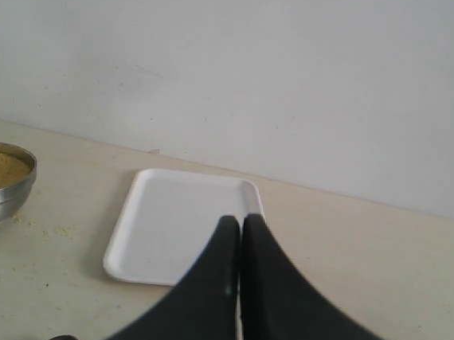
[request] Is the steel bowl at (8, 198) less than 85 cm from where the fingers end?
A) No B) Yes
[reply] B
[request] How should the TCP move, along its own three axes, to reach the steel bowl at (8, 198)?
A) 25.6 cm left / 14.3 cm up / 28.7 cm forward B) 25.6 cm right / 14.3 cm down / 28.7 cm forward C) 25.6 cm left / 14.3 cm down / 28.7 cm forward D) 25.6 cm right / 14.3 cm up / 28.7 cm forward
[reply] C
